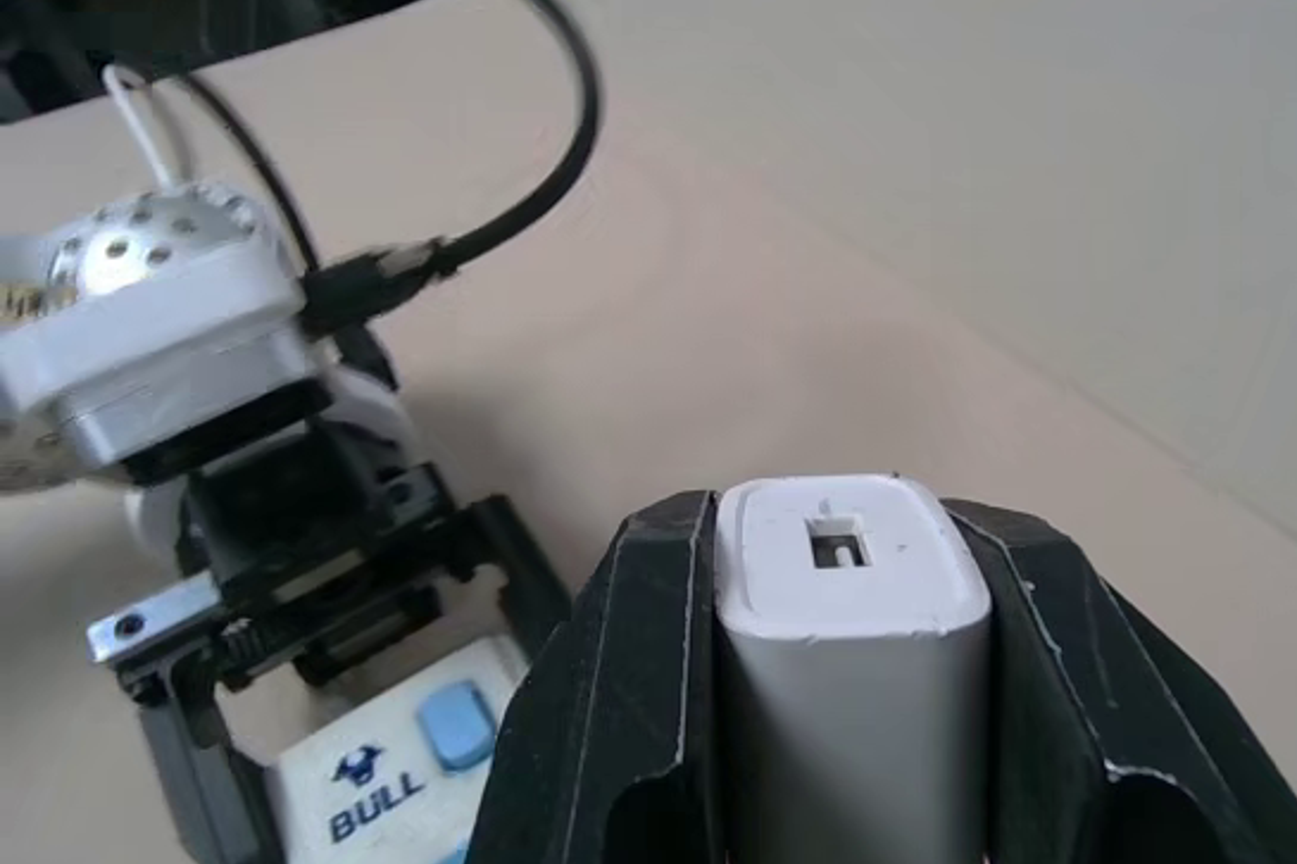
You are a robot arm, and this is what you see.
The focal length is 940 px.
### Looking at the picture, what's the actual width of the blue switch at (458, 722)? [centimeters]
1.4 cm

